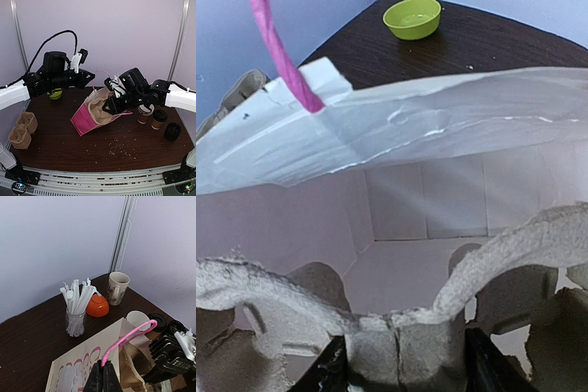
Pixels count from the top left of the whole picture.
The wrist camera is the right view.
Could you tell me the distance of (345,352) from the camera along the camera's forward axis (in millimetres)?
75

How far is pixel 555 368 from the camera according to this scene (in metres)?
0.090

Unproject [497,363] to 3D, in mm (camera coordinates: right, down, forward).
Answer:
(29, 47, 64)

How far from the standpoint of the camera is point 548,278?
8.6 centimetres

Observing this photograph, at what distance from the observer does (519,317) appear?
9.0 cm

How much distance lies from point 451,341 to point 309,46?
0.689 meters

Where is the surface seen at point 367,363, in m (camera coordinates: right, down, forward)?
(-0.007, 0.046, 0.067)

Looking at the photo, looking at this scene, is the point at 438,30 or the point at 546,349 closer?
the point at 546,349

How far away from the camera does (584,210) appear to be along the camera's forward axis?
0.059 m

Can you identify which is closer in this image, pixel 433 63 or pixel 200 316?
pixel 200 316

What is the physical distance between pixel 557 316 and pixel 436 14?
503 millimetres

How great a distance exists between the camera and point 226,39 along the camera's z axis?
17.77 inches

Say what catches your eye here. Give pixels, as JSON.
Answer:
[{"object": "paper bag", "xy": [386, 196]}]

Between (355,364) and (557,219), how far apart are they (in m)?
0.066

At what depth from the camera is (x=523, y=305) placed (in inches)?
3.46

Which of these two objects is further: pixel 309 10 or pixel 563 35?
pixel 309 10

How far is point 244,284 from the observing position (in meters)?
0.060
